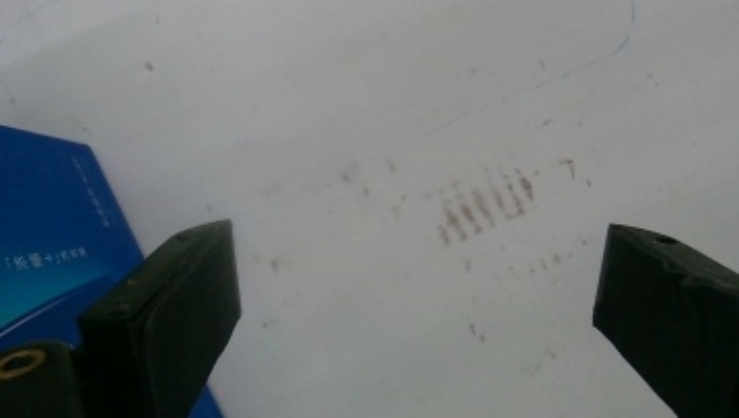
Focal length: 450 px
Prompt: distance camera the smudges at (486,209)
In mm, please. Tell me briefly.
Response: Seen from the camera, the smudges at (486,209) lies at a depth of 309 mm.

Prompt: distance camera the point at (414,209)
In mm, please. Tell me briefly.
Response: Seen from the camera, the point at (414,209) lies at a depth of 308 mm.

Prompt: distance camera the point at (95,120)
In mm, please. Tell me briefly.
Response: Seen from the camera, the point at (95,120) lies at a depth of 299 mm.

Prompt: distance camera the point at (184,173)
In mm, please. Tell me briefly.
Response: Seen from the camera, the point at (184,173) lies at a depth of 302 mm.

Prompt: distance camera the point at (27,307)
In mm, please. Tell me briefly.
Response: Seen from the camera, the point at (27,307) lies at a depth of 186 mm.

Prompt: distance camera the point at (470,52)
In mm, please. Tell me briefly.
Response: Seen from the camera, the point at (470,52) lies at a depth of 305 mm.

